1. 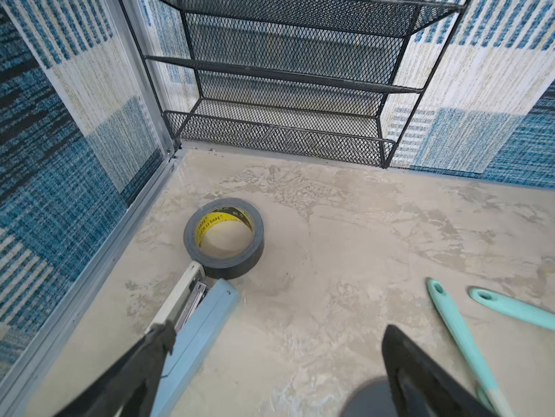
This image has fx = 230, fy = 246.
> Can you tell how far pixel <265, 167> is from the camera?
Looks like 17.3 inches.
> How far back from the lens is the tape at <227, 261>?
The depth is 11.1 inches.
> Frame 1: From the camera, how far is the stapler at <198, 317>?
It's 9.3 inches away.
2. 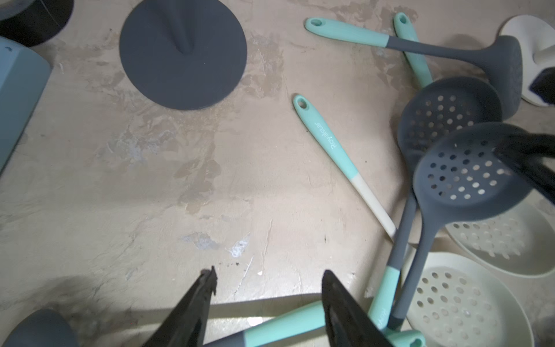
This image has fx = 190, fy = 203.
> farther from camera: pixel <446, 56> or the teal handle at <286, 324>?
Probably pixel <446, 56>.
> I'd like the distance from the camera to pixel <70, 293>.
Somewhere near 7.0 inches.
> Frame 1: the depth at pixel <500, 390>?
9.2 inches, roughly.
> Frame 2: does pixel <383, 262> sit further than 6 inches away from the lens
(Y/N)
Y.
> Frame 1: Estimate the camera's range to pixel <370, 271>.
Pixel <370, 271> sits about 12.2 inches away.
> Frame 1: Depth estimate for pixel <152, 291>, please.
Maybe 11.4 inches.
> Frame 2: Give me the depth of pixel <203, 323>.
I'd say 2.6 inches.
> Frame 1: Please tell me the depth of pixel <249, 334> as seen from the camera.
Pixel <249, 334> sits about 10.3 inches away.
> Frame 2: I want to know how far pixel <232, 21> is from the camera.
Close to 9.1 inches.
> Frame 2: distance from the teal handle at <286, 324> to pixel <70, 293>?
Somewhere around 7.9 inches.
